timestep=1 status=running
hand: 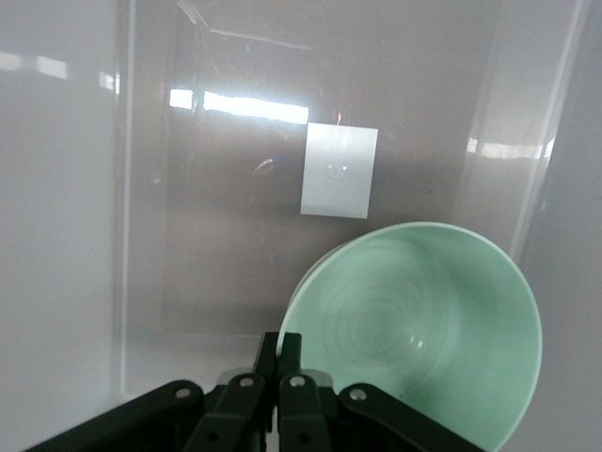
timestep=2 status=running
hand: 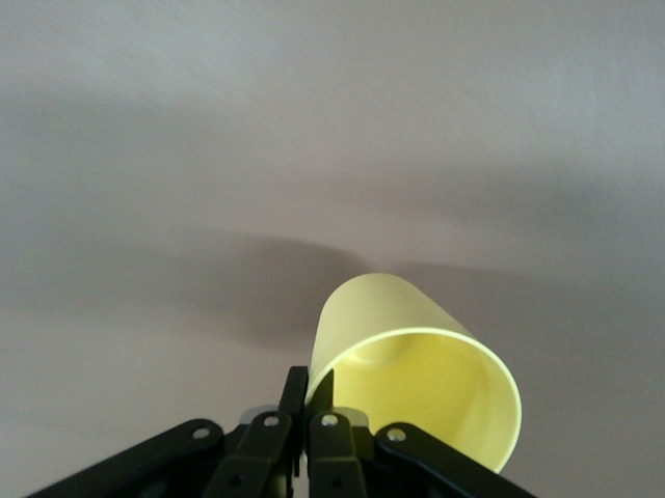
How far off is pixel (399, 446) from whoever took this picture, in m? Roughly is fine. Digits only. 0.10
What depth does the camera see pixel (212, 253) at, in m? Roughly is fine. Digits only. 0.25
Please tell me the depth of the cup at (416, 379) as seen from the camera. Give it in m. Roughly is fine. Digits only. 0.20
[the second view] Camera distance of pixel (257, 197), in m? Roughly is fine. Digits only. 0.24
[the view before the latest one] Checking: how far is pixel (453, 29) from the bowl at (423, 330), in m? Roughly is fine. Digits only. 0.15
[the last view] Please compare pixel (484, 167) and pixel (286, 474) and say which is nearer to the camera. pixel (286, 474)
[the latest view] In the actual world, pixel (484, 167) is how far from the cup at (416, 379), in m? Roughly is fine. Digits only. 0.12
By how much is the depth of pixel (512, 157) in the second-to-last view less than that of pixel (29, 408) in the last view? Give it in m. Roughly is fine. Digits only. 0.12
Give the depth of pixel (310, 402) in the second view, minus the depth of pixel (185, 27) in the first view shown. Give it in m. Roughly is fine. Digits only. -0.04
